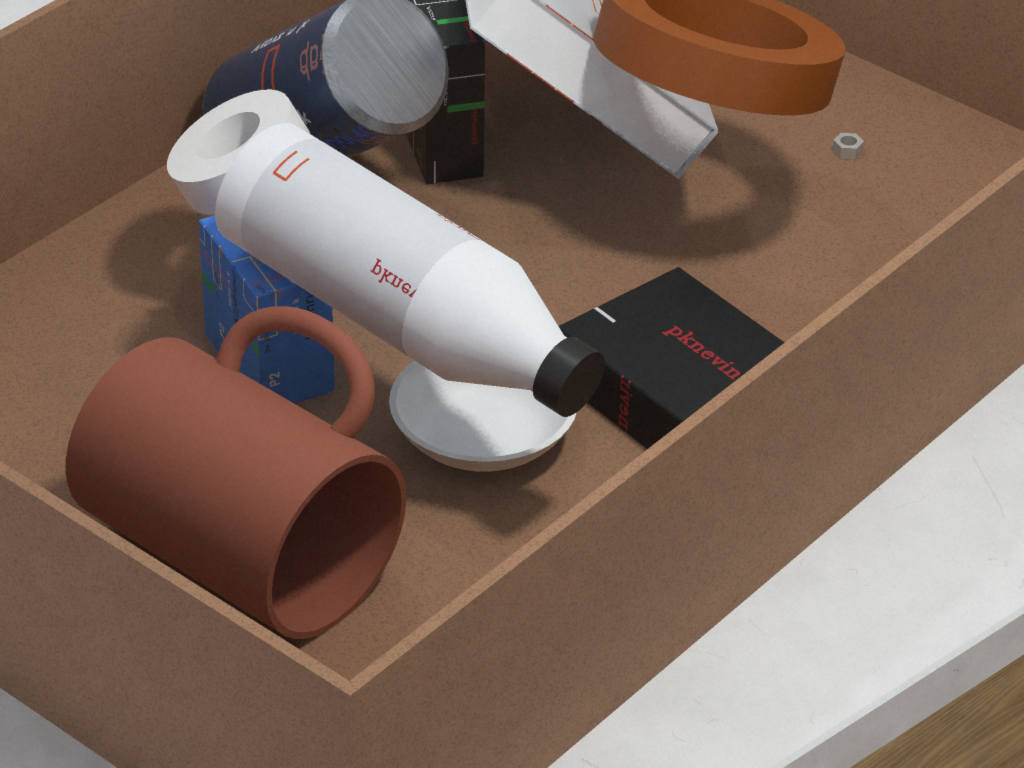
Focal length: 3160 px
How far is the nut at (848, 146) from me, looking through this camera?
About 153 centimeters.
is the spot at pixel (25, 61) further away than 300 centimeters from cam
No.
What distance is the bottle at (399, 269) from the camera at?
About 128 centimeters.
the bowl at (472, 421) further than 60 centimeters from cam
Yes.
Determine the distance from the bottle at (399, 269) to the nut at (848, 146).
About 33 centimeters.
